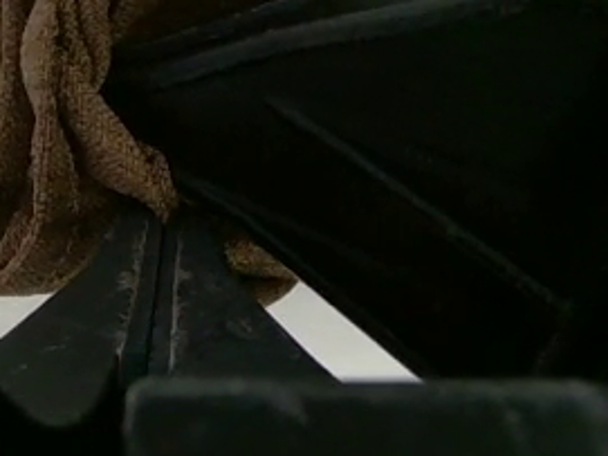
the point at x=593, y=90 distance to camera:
104 millimeters
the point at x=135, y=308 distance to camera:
96 millimeters
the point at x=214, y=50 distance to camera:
126 millimeters
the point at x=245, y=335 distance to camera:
89 millimeters
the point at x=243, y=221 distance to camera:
136 millimeters
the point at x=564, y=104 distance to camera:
106 millimeters
